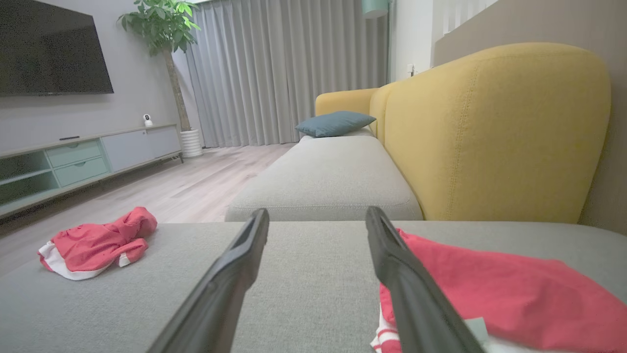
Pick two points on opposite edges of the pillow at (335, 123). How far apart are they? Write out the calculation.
Physical span ≈ 53.4 cm
Opposite edges: (300, 131), (371, 116)
Apparent span = √((371 - 300)² + (131 - 116)²) = 73 px
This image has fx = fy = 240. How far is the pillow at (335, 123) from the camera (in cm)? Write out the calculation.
Depth = focal length · physical span / apparent span = 240 · 53.4 / 73 = 175.6 cm
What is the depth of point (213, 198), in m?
1.759
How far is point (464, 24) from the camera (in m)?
1.099
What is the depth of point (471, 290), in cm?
23.1
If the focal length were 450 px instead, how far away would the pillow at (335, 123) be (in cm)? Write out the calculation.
Depth = focal length · physical span / apparent span = 450 · 53.4 / 73 = 329.2 cm
